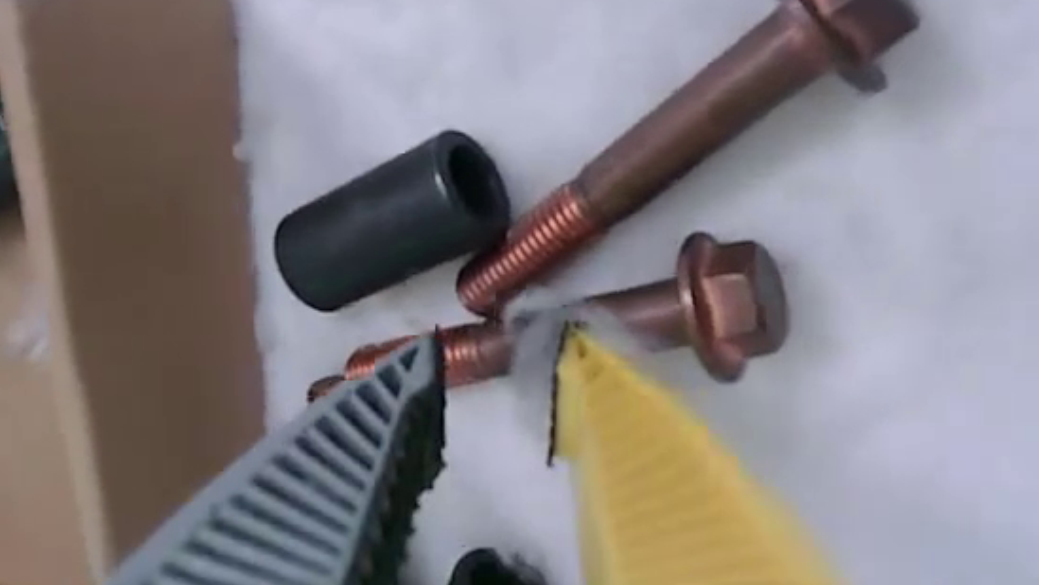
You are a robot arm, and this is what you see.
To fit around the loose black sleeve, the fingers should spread 18 millimetres.
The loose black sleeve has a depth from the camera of 132 millimetres.
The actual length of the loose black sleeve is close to 41 millimetres.
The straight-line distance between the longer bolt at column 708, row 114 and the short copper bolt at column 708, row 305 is 26 millimetres.
